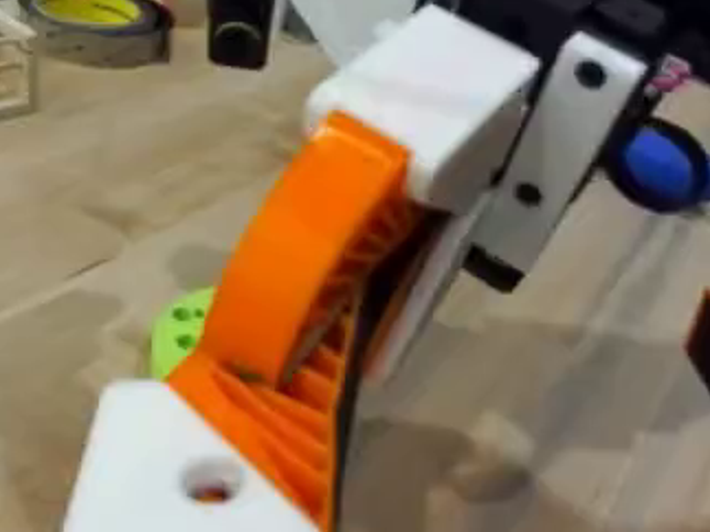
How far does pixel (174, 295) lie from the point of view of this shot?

42.0 cm.

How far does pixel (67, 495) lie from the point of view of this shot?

31.0 cm.

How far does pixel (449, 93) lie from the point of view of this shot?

16.3 cm.

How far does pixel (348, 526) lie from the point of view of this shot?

33.1 cm.

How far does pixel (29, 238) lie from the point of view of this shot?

42.9 cm.

